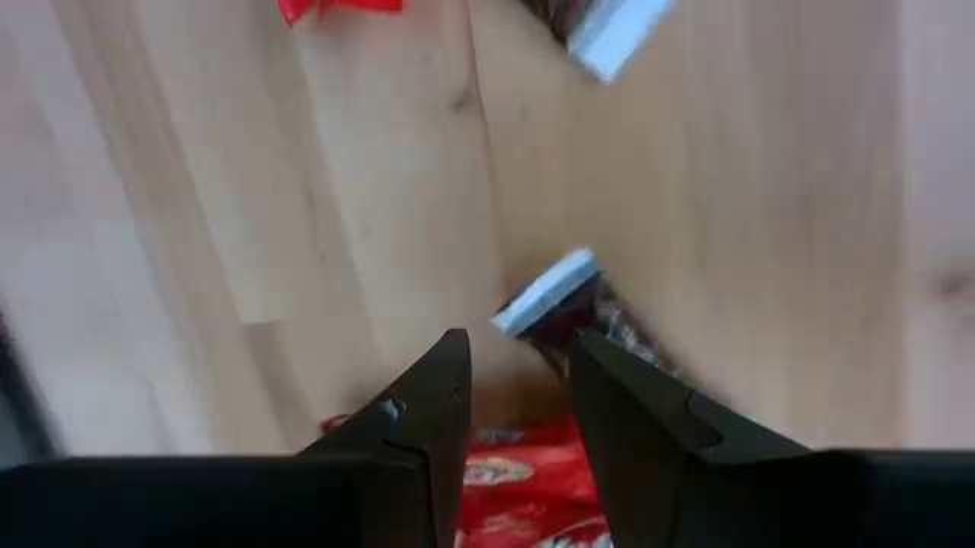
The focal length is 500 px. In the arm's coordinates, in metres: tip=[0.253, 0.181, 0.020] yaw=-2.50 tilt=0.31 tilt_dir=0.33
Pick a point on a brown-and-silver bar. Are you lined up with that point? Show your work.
Brown-and-silver bar: at (572, 305)
Going straight down, the gripper lands at: (545, 328)
Gap right in the image ≈ 0.006 m
Gap up in the image ≈ 0.007 m
Image right, in the arm's axes = (cos(yaw), sin(yaw)) = (cos(-2.50), sin(-2.50)) = (-0.801, -0.598)
Image up, in the arm's axes = (-sin(yaw), cos(yaw)) = (0.598, -0.801)
Move = gap right × image right + gap up × image up = 0.006 × (-0.801, -0.598) + 0.007 × (0.598, -0.801) = (-0.001, -0.009) m
New position = tip + move = (0.253, 0.181) + (-0.001, -0.009) = (0.252, 0.172) m
Length of the move = √((-0.001)² + (-0.009)²) = 0.009 m
Lined up (within 0.02 m)? 0.009 < 0.02, so yes
